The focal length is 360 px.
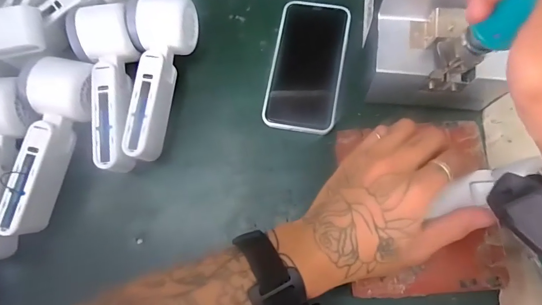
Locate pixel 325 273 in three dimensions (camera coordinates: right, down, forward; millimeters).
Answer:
(39, 85, 252)

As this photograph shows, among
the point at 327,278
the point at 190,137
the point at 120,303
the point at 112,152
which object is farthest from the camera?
the point at 190,137

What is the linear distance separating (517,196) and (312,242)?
0.137m

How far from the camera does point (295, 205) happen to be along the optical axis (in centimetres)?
35.4

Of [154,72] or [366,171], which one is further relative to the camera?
[154,72]

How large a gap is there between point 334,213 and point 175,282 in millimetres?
117

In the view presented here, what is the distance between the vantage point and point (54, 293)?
0.362m

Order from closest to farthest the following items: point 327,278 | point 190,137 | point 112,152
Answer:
1. point 327,278
2. point 112,152
3. point 190,137

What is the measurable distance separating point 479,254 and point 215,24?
1.151 ft

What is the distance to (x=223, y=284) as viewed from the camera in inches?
9.45

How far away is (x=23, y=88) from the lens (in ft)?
1.142

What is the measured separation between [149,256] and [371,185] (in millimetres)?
230

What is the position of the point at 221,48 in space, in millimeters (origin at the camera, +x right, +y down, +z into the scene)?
(-54, -116, 402)

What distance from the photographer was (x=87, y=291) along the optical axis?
36.4 cm

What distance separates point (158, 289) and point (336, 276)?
0.388ft

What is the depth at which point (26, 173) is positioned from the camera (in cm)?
34.2

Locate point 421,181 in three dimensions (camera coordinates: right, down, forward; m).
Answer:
(0.105, 0.020, 0.239)

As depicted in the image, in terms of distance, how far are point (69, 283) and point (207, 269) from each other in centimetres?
19.7

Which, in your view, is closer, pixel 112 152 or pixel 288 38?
pixel 112 152

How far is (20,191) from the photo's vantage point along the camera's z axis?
0.340m

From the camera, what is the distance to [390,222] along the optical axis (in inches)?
9.42

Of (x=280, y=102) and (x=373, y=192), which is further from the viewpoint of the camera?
(x=280, y=102)

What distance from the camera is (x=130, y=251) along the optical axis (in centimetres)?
36.5
